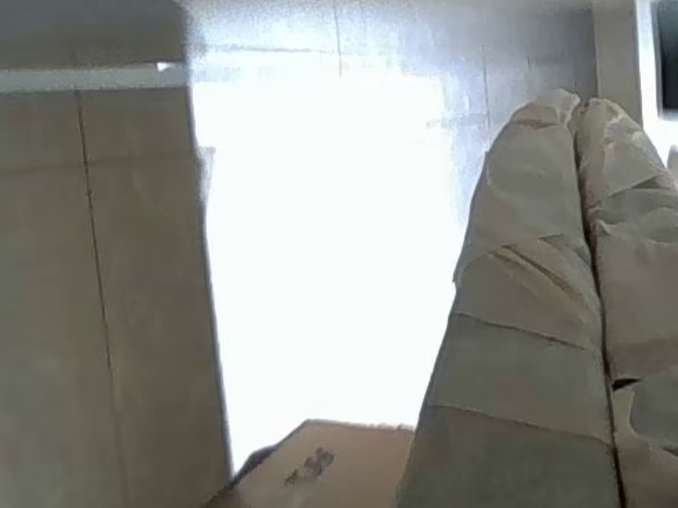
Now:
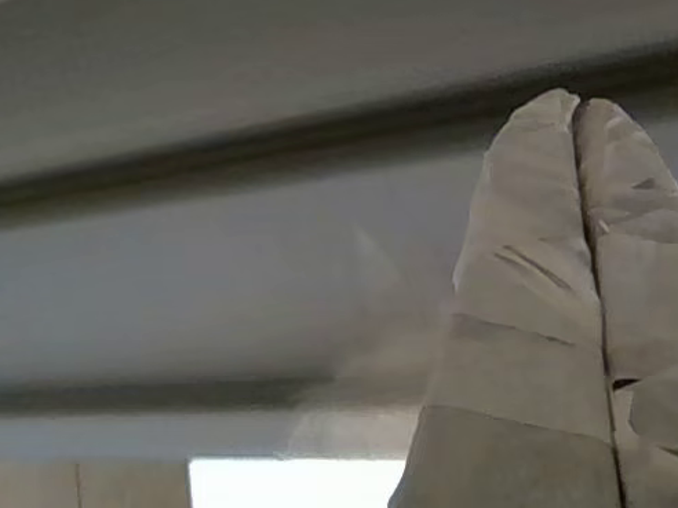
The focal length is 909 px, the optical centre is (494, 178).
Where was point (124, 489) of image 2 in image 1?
[122, 281]
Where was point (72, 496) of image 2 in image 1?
[70, 284]
